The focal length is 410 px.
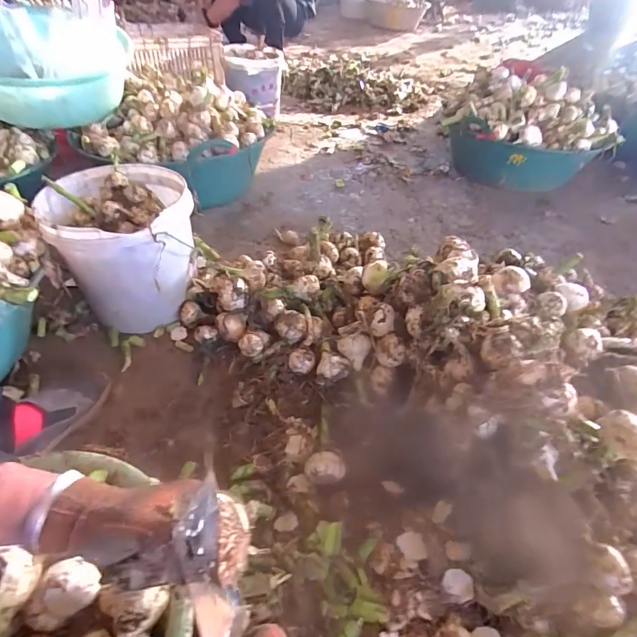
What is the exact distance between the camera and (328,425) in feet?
2.181

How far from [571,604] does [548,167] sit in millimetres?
1168

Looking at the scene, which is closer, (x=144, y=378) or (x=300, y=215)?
(x=144, y=378)

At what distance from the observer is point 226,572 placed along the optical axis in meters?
0.279

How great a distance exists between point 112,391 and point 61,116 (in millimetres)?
689

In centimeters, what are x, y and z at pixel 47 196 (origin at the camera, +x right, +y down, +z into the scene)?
(-47.9, -21.6, 73.4)

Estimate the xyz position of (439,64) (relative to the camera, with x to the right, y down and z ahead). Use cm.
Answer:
(69.9, -146.2, 233.7)

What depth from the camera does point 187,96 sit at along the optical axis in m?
1.088

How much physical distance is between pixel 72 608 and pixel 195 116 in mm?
1012

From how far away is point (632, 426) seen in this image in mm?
411

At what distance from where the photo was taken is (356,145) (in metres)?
1.534

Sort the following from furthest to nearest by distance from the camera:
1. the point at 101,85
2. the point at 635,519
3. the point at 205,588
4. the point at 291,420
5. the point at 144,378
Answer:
the point at 101,85 → the point at 144,378 → the point at 291,420 → the point at 635,519 → the point at 205,588

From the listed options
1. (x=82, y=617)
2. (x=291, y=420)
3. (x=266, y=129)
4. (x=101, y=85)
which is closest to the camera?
(x=82, y=617)

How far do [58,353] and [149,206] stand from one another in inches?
12.64

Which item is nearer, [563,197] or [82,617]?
[82,617]

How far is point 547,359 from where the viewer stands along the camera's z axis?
0.447 metres

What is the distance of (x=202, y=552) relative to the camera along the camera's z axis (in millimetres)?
261

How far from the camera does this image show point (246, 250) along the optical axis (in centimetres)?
103.1

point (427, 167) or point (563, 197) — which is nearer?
point (563, 197)

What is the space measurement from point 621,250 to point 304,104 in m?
1.397

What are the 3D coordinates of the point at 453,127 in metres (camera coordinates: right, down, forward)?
(0.417, -0.591, 1.256)

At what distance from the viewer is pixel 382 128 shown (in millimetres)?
1646

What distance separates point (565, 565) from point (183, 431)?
0.515 metres
